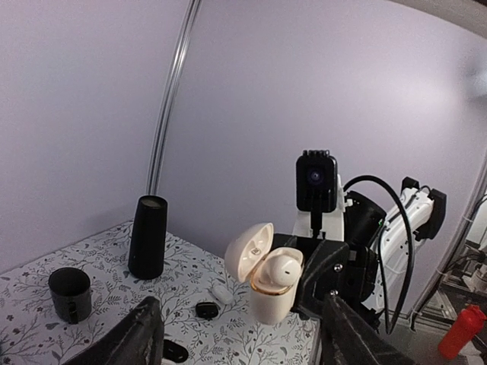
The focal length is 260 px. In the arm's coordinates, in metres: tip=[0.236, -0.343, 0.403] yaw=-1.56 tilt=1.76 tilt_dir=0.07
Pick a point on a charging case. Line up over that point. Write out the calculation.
Charging case: pixel (246, 255)
Where the gripper would land: below the image
Gap right in the image ≈ 0.001 m
Gap up in the image ≈ 0.038 m
Image right, in the arm's axes = (cos(yaw), sin(yaw)) = (cos(-1.56), sin(-1.56)) = (0.011, -1.000)
Image up, in the arm's axes = (-sin(yaw), cos(yaw)) = (1.000, 0.011)
Move = gap right · image right + gap up · image up = 0.001 · (0.011, -1.000) + 0.038 · (1.000, 0.011) = (0.038, -0.001) m
Goal = tip + move = (0.236, -0.343) + (0.038, -0.001) = (0.274, -0.344) m
Distance to move = √(0.038² + (-0.001)²) = 0.038 m
Lined up to begin with (within 0.02 m)? 0.038 ≥ 0.02, so no
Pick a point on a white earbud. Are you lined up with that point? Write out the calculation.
White earbud: pixel (281, 269)
Where the gripper would land: below the image
Gap right in the image ≈ 0.017 m
Gap up in the image ≈ 0.024 m
Image right, in the arm's axes = (cos(yaw), sin(yaw)) = (cos(-1.56), sin(-1.56)) = (0.011, -1.000)
Image up, in the arm's axes = (-sin(yaw), cos(yaw)) = (1.000, 0.011)
Move = gap right · image right + gap up · image up = 0.017 · (0.011, -1.000) + 0.024 · (1.000, 0.011) = (0.024, -0.017) m
Goal = tip + move = (0.236, -0.343) + (0.024, -0.017) = (0.260, -0.360) m
Distance to move = √(0.024² + (-0.017)²) = 0.029 m
Lined up (within 0.02 m)? 0.029 ≥ 0.02, so no
